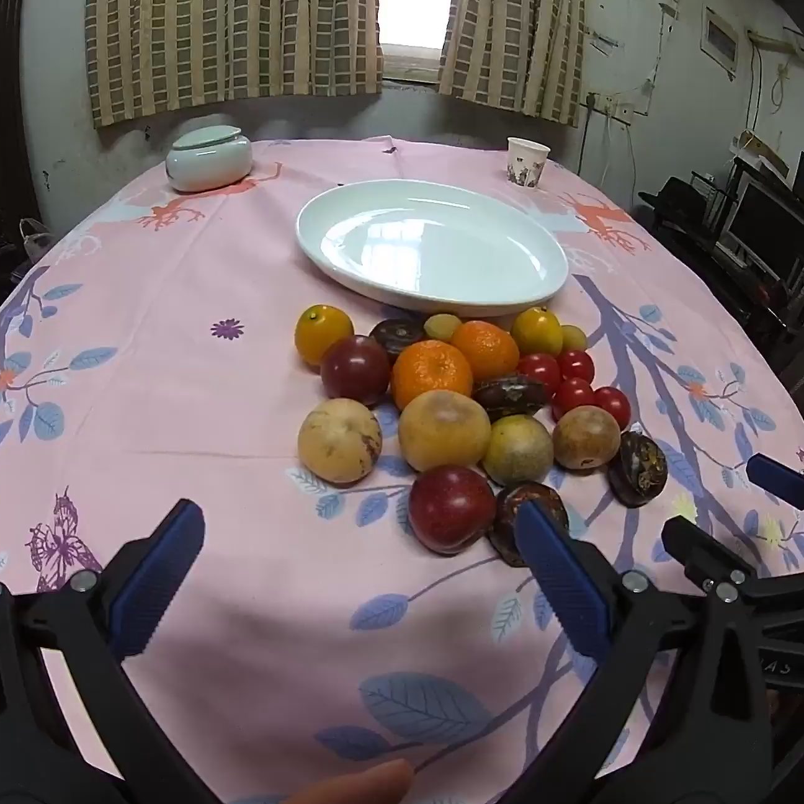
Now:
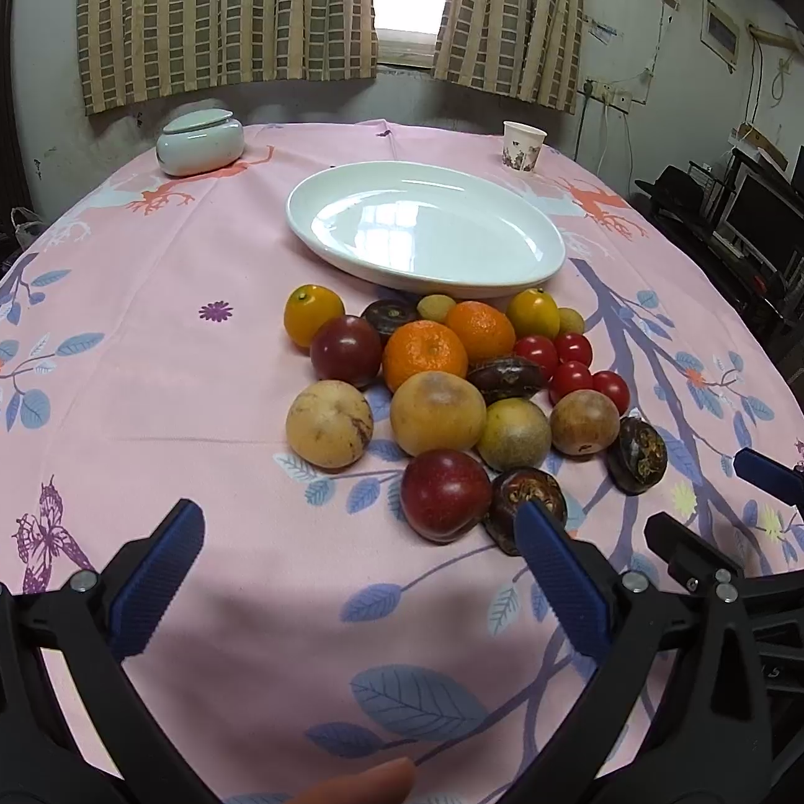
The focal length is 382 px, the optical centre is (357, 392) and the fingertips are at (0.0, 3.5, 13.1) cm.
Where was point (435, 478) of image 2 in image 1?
[441, 493]
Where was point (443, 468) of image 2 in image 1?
[449, 483]
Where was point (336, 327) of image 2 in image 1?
[346, 346]
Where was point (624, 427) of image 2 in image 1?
[625, 441]
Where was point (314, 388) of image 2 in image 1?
[326, 406]
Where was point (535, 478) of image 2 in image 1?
[538, 492]
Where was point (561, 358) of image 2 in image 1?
[564, 375]
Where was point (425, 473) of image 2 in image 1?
[432, 487]
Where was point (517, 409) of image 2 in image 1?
[521, 426]
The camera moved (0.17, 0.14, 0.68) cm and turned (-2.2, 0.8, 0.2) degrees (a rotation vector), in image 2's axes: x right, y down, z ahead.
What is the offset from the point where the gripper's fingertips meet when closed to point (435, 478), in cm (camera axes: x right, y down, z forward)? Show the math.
Match in image 1: (441, 493)
Lens distortion: small
With the camera's turn undone = (441, 493) rotated by (2.2, -0.8, -0.2) degrees = (435, 477)
Parallax in y = 477 − 478 = -1 px, too small to triangulate
Depth by eye ≈ 14.4 cm
Right of the camera ≈ 3.0 cm
Down from the camera ≈ 3.4 cm
Offset = (right, down, depth) − fingertips = (3.0, 3.4, 14.4) − (0.0, 3.5, 13.1) = (3.0, -0.1, 1.3) cm
If I closed now, would that point be between the fingertips? maybe
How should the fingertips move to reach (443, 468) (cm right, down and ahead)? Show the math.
Match in image 1: (449, 483)
Lens distortion: small
With the camera's turn undone = (449, 483) rotated by (2.2, -0.8, -0.2) degrees = (443, 467)
Parallax in y = 467 − 468 = -1 px, too small to triangulate
Depth by eye ≈ 14.7 cm
Right of the camera = (x − centre x) × depth / focal length = (443 − 357) × 14.7 / 382 = 3.3 cm
Down from the camera = (y − centre y) × depth / focal length = (468 − 392) × 14.7 / 382 = 2.9 cm
Offset = (right, down, depth) − fingertips = (3.3, 2.9, 14.7) − (0.0, 3.5, 13.1) = (3.3, -0.6, 1.6) cm
If I closed now, would that point be between the fingertips? no
